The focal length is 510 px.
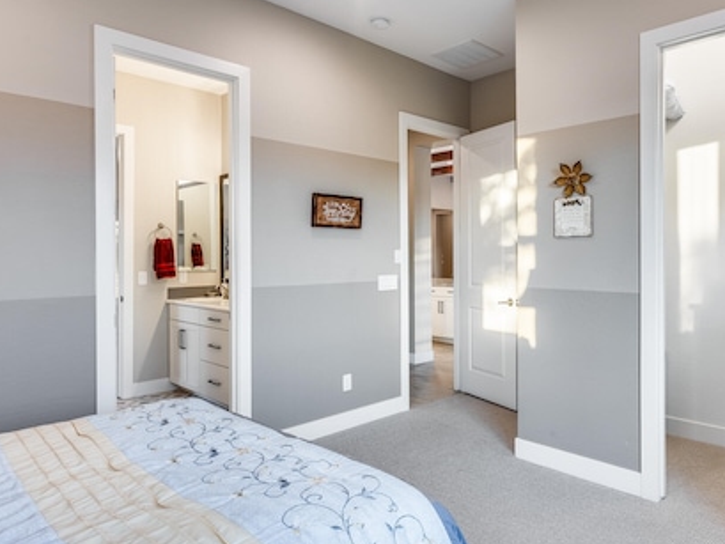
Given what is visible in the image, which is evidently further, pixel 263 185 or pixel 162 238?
pixel 162 238

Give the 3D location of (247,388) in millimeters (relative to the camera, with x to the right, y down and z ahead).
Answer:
(-689, 714, 3237)

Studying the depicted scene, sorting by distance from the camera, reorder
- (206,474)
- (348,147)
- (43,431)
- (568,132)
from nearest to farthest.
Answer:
(206,474) < (43,431) < (568,132) < (348,147)

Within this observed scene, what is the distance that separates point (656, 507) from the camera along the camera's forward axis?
249 centimetres

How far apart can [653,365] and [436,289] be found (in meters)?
4.60

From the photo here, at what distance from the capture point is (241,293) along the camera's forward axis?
324 centimetres

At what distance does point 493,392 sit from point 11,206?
3556mm

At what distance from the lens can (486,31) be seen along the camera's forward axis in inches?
142

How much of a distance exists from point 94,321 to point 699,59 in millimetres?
4019

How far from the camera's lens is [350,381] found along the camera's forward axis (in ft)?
12.5

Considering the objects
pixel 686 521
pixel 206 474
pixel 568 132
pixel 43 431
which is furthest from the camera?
pixel 568 132

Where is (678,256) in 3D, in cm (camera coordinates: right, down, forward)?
(225, -11, 339)

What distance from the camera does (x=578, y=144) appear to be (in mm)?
2808

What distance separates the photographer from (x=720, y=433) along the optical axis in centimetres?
320

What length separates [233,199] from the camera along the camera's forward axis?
10.6ft

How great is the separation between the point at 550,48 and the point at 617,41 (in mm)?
421

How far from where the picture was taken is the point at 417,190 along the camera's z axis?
584 cm

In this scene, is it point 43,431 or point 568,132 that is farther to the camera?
point 568,132

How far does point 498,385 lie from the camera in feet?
14.0

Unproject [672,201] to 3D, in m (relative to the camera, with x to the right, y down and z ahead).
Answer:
(2.23, -0.51, 3.41)

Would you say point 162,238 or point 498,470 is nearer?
point 498,470

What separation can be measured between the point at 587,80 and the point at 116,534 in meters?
2.93

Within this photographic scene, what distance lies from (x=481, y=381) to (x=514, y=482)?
64.2 inches
